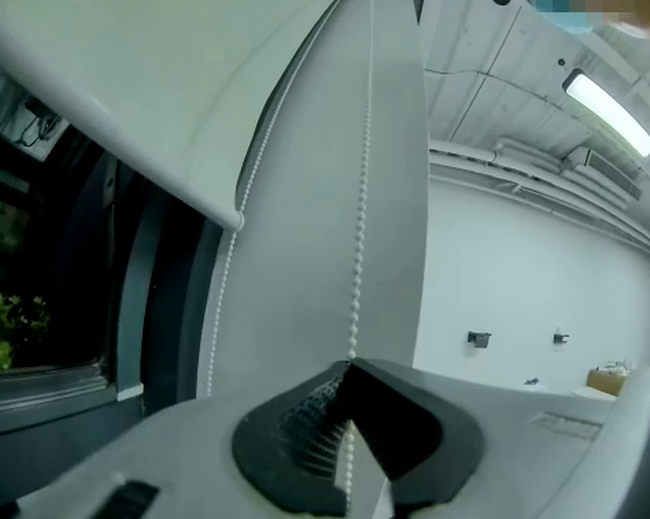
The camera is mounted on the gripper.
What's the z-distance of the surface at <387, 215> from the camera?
216 mm.
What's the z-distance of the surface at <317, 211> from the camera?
227 mm.
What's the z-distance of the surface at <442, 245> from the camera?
1604 mm.
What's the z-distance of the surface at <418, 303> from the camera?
193 mm.
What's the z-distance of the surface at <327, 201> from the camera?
228 mm.
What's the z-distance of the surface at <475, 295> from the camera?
1490 mm.
